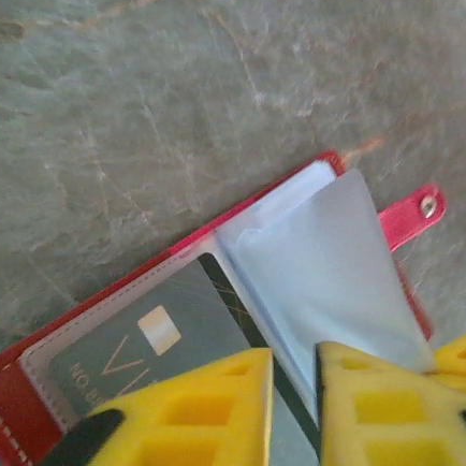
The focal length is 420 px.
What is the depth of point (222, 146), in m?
0.156
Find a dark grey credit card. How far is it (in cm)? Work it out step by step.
Position in the image: (154, 343)
Edges: (69, 401), (237, 298)
Size in pixels = √((237 − 69)² + (401 − 298)²) = 197 px
Real size ≈ 5.5 cm
Depth = focal length × real size ÷ size in pixels = 420 × 5.5 ÷ 197 = 11.7 cm
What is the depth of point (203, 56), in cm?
15.6
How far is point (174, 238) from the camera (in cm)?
13.7
